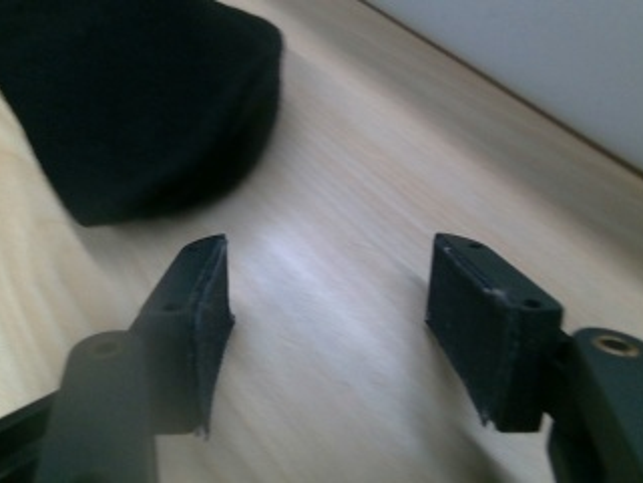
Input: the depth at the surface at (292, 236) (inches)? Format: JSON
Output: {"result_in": 4.8}
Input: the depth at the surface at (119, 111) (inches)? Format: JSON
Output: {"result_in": 5.6}
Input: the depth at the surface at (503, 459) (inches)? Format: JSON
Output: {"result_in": 3.8}
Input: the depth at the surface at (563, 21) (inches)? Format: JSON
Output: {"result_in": 4.5}
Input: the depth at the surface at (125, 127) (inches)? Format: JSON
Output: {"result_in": 5.5}
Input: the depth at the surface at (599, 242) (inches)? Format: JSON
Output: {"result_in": 4.8}
